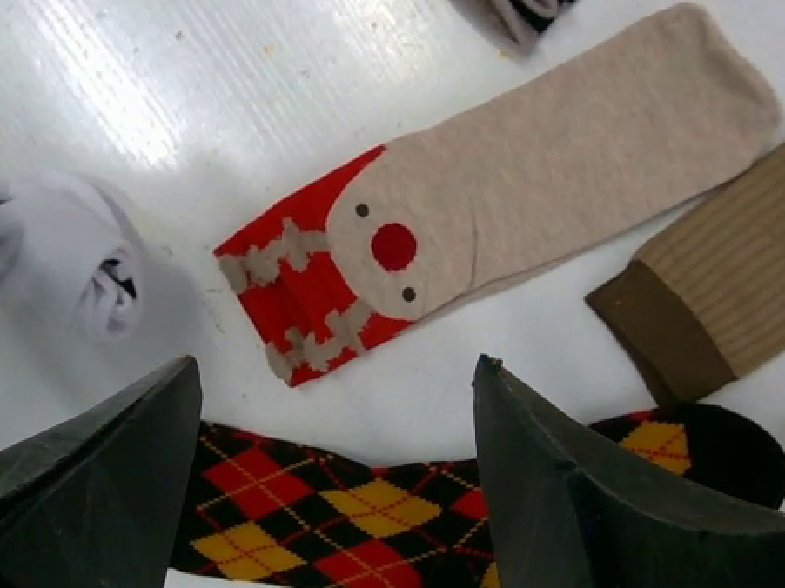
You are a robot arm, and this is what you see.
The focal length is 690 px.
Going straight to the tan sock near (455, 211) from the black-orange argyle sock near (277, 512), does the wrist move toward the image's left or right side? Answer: right
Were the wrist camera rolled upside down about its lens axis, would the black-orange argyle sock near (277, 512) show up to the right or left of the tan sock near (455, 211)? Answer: right
